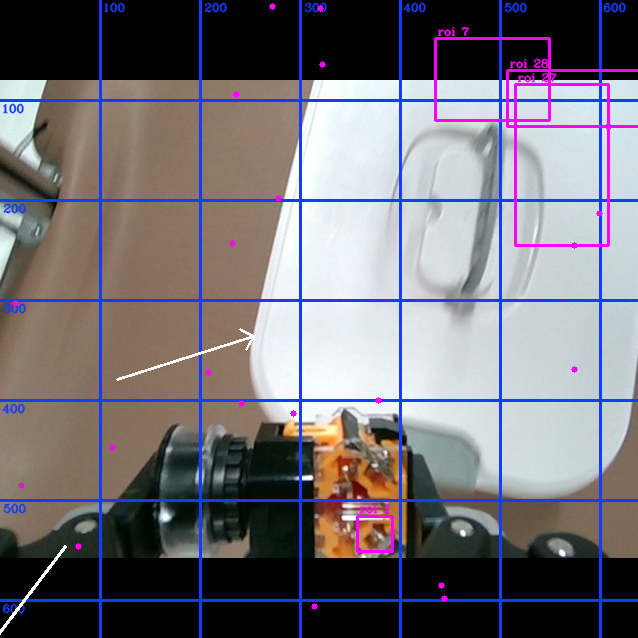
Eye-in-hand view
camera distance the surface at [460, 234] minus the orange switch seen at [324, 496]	0.198 m
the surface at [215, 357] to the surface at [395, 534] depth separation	0.350 m
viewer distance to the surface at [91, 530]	0.111 m
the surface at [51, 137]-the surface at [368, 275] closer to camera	the surface at [368, 275]
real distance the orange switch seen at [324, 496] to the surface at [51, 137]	0.527 m
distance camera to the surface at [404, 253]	0.327 m
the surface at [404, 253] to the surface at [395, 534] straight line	0.225 m
